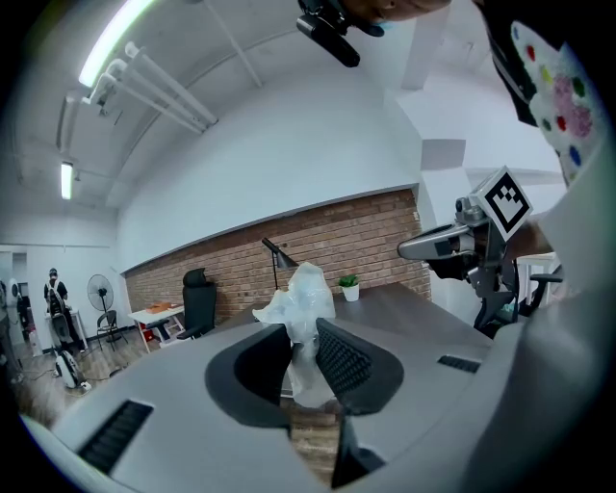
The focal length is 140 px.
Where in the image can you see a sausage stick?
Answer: can't see any sausage stick
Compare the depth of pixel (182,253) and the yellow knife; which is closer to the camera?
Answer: yellow knife not visible
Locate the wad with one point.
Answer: (300,313)
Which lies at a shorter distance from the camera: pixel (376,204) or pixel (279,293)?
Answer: pixel (279,293)
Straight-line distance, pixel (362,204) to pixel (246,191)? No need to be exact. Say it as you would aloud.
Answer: ninety-four centimetres
